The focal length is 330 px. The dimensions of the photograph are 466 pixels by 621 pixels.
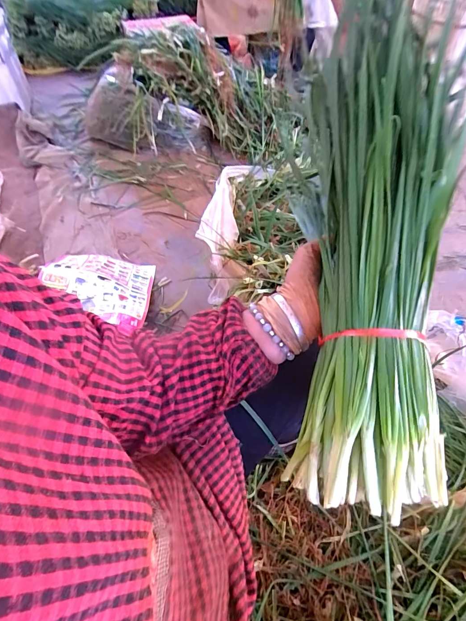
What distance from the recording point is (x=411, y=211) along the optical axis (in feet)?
0.875

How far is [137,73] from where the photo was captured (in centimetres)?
149.8

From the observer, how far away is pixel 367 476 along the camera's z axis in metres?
0.235

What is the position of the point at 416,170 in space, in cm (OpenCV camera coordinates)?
(15.4, -11.3, 27.5)

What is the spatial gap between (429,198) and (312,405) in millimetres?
199

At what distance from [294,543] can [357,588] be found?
0.125 metres

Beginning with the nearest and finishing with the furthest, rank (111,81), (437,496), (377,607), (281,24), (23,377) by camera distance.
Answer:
1. (23,377)
2. (437,496)
3. (377,607)
4. (111,81)
5. (281,24)

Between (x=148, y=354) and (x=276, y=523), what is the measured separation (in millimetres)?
508

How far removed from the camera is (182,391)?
317 millimetres

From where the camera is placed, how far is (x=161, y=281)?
118.5 centimetres

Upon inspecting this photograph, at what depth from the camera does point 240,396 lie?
340mm

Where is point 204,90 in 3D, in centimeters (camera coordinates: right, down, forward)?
(-10.9, -92.0, 152.3)

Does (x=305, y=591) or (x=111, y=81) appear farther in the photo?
(x=111, y=81)

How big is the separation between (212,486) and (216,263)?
50.0 centimetres

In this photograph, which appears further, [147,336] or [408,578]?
[408,578]

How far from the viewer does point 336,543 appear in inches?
22.36

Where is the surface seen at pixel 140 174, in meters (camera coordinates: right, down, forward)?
(-0.422, -0.621, 1.670)

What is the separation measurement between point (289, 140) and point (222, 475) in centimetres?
173.7

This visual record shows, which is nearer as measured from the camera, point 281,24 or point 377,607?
point 377,607

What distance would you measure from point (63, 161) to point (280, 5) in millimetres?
1343

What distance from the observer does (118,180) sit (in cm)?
165.1

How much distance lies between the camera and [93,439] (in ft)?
0.648

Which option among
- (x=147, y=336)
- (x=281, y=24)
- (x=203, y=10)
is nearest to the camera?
(x=147, y=336)
